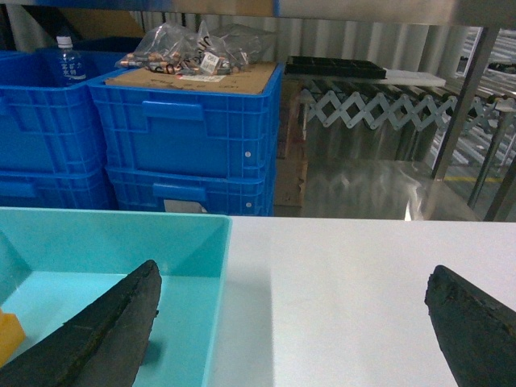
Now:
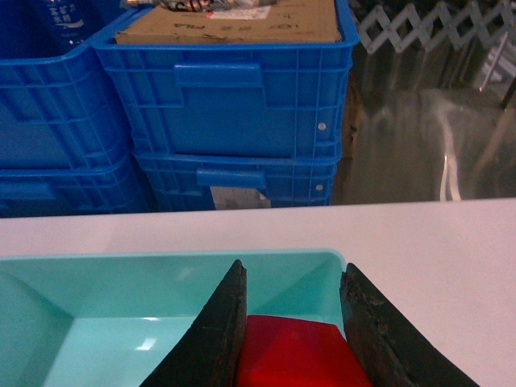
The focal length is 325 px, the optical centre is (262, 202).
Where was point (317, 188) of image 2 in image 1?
[246, 205]
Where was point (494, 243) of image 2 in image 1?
[369, 245]
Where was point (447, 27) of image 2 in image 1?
[387, 112]
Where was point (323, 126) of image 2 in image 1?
[249, 154]
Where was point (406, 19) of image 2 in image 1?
[354, 103]
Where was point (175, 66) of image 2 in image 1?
[143, 101]
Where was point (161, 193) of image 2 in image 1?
[124, 204]
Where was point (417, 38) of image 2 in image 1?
[363, 118]
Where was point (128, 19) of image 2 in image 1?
[118, 73]
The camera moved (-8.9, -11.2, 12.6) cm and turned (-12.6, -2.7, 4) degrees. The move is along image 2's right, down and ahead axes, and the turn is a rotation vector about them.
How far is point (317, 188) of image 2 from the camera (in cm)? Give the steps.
In image 1: (246, 205)
Lens distortion: small
Corrected for the turn = (246, 205) rotated by (12.6, 2.7, -4) degrees = (259, 133)
Parallax in x = 259 − 317 = -58 px
Pixels from centre = 259 − 262 = -3 px
Depth = (focal length × move right − pixels from centre × move ahead) / parallax = (325 × (-8.9) − (-3) × 12.6) / (-58) = (-2892.5 − (-37.8)) / (-58) = -2854.7 / (-58) = 49.2 cm
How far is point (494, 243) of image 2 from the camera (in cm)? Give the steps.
In image 1: (369, 245)
Lens distortion: small
Corrected for the turn = (369, 245) rotated by (12.6, 2.7, -4) degrees = (386, 165)
Parallax in x = 386 − 494 = -108 px
Pixels from centre = 386 − 262 = 124 px
Depth = (focal length × move right − pixels from centre × move ahead) / parallax = (325 × (-8.9) − 124 × 12.6) / (-108) = (-2892.5 − 1562.4) / (-108) = -4454.9 / (-108) = 41.2 cm
